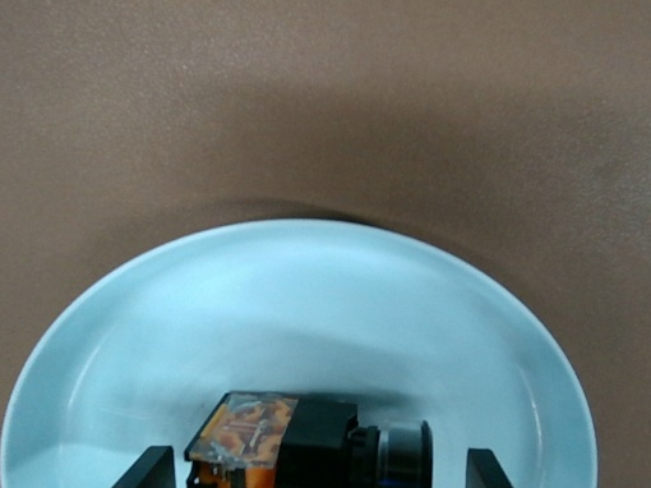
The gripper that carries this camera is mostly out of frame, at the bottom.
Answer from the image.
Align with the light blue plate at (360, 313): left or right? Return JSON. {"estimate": "right"}
